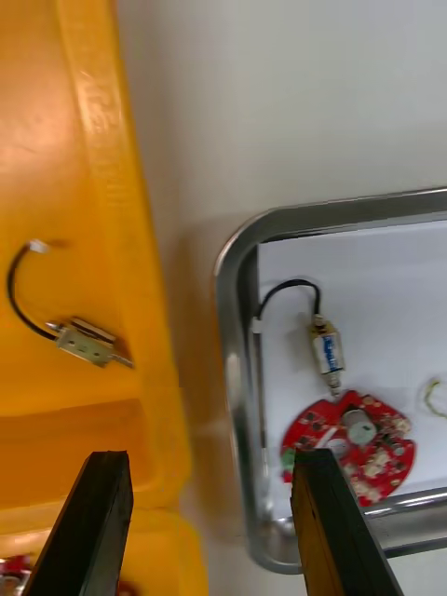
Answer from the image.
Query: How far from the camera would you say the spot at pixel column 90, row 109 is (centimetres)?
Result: 11.7 cm
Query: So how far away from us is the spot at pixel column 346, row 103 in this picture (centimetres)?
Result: 18.8 cm
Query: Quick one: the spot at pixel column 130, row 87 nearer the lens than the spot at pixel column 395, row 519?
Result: yep
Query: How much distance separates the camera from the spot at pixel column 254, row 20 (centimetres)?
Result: 17.2 cm
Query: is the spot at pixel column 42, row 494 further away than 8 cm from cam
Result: yep
